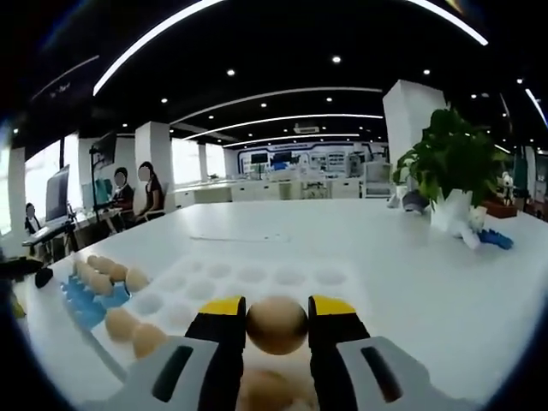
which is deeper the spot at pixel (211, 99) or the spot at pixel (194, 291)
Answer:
The spot at pixel (211, 99)
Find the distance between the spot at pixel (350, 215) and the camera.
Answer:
63cm
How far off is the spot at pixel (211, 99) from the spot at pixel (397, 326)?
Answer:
459cm
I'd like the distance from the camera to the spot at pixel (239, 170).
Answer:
629cm
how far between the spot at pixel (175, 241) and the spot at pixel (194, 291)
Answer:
34cm
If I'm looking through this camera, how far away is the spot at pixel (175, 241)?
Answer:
48cm
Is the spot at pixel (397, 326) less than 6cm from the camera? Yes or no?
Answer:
No
